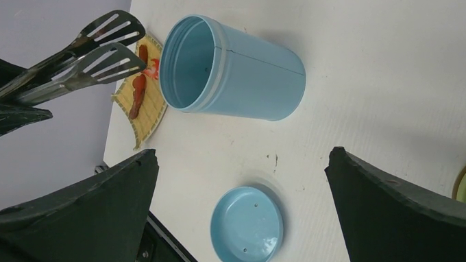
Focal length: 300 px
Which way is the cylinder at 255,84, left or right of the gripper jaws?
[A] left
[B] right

B

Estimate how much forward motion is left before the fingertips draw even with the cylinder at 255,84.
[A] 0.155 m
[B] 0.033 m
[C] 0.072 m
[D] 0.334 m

A

